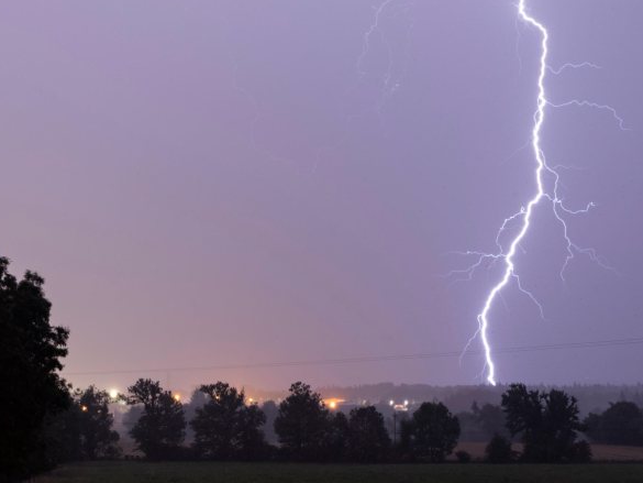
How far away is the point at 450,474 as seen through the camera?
79133mm

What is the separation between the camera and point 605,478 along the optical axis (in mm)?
70109

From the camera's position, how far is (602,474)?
247ft

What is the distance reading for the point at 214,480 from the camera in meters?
73.5

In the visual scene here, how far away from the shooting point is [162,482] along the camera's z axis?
71.8 meters
